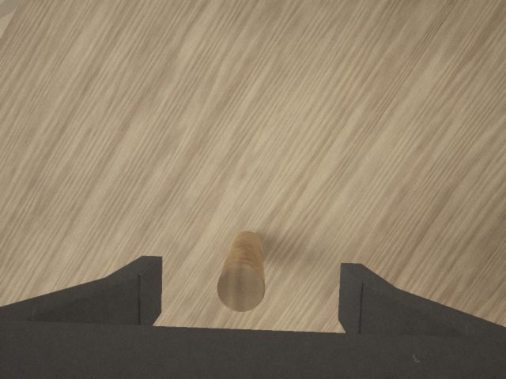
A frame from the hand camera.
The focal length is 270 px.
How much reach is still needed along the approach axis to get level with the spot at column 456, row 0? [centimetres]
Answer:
8.1 cm in the pointing direction.
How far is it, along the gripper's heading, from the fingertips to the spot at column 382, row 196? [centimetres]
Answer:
8.4 cm from the fingertips.
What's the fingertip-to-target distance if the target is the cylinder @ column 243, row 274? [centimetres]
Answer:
The gap is 1.2 cm.
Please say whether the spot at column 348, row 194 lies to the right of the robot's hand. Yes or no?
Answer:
Yes
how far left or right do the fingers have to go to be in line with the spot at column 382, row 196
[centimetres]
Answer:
Something like 9.3 cm right.
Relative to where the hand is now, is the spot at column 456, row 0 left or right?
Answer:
It's right for the spot at column 456, row 0.
